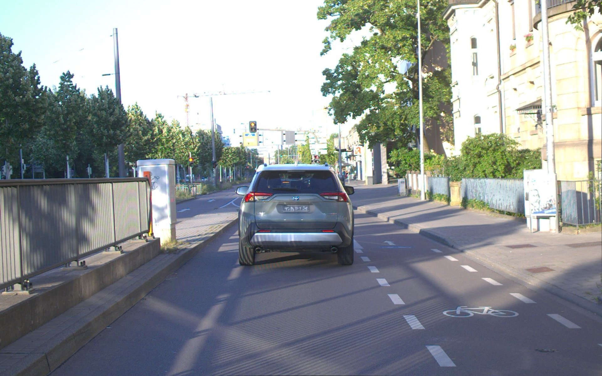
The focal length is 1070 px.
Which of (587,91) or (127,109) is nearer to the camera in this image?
(587,91)

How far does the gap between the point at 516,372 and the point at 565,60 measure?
2124 cm

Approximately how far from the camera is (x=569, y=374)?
8348 mm

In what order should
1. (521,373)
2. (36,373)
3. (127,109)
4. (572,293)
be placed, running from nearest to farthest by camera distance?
(36,373) < (521,373) < (572,293) < (127,109)

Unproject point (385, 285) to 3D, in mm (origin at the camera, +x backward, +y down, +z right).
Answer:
(-15068, 1413, 1216)

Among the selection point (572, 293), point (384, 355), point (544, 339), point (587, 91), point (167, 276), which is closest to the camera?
point (384, 355)

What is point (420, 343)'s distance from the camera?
983cm

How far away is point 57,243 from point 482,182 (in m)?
26.5

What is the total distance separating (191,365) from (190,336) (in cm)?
150

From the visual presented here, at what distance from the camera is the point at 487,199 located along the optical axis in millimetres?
34764

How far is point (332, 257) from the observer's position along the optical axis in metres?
16.6

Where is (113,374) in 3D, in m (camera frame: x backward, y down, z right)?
(-8.37, 1.47, -1.45)

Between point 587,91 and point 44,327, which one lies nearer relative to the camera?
point 44,327

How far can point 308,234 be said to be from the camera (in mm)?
16179

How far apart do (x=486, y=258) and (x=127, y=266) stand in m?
7.69

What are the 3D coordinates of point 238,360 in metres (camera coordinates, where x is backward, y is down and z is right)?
(-8.95, 1.46, -0.51)

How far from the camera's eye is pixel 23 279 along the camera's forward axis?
30.9 feet

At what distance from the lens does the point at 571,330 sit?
10629 mm

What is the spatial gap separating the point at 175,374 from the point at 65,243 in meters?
3.18

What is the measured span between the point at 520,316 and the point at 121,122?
148 feet

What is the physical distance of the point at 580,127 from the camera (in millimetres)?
28002

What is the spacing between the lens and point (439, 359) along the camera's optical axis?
904 cm

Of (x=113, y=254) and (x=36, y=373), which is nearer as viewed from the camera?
(x=36, y=373)
